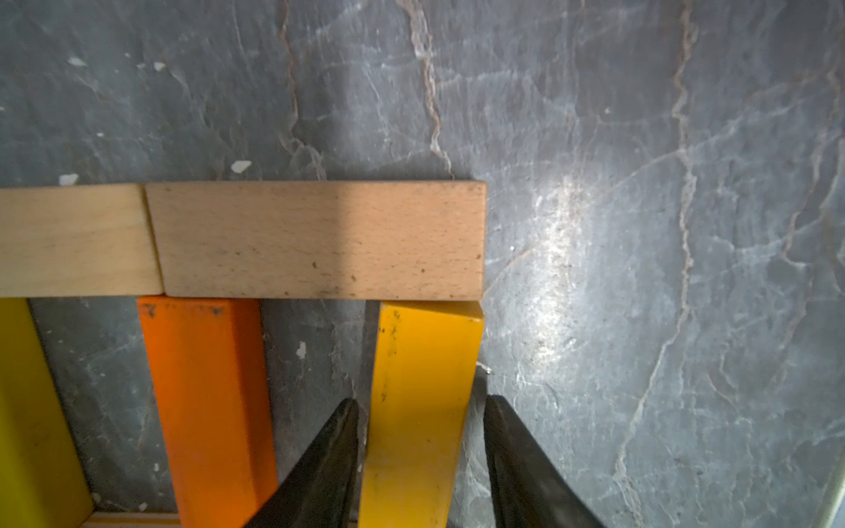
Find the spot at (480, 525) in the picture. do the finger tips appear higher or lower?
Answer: The finger tips are higher in the picture.
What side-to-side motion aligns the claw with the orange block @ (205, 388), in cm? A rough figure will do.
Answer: I'd say 7cm left.
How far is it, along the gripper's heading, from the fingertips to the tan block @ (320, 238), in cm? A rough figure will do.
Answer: The tan block @ (320, 238) is 1cm ahead.
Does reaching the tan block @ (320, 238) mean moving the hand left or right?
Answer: Going by the photo, left.
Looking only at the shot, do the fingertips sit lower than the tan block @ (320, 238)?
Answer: Yes.
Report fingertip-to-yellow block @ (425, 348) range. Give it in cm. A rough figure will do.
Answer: My estimate: 3cm.
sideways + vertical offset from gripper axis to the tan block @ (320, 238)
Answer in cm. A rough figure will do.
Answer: Move the gripper 3cm left and 6cm up.
